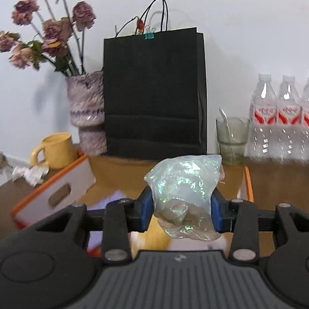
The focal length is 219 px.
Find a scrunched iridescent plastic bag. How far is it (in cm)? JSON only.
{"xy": [187, 183], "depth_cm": 12.5}
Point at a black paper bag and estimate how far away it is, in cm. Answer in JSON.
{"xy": [154, 95], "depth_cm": 49.6}
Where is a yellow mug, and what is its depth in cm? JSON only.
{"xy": [56, 151], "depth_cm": 52.0}
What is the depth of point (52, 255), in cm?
4.9
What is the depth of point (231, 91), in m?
0.555
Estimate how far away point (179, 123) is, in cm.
49.6
